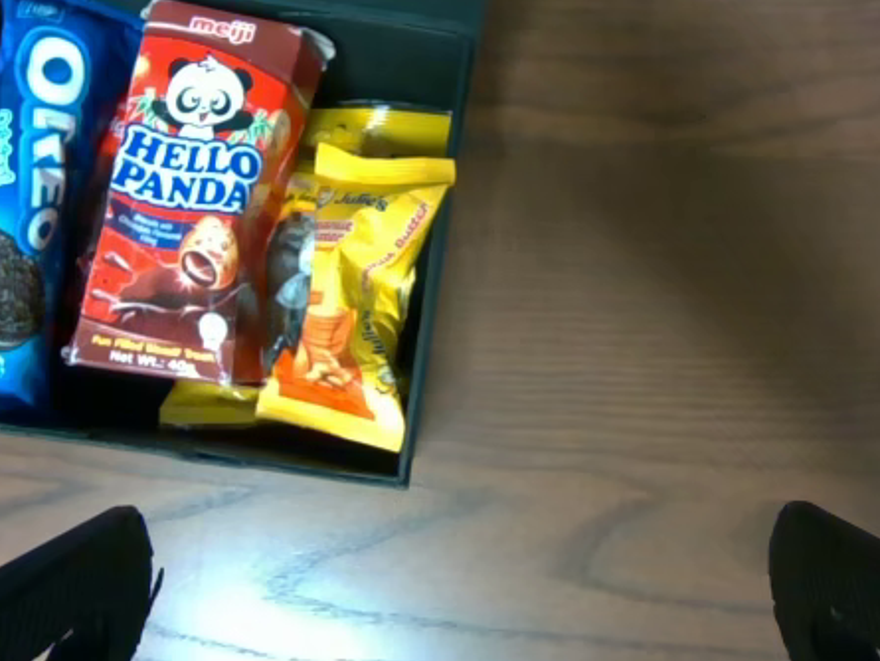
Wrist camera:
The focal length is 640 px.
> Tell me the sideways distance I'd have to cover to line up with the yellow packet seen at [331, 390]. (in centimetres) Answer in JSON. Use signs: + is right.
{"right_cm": -4.7}
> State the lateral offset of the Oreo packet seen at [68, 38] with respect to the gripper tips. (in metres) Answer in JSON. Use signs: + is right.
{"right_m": -0.155}
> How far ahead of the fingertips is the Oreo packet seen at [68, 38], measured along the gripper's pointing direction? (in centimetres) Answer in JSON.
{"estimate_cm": 20.6}
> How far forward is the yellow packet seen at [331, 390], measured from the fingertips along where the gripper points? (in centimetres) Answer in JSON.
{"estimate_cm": 14.0}
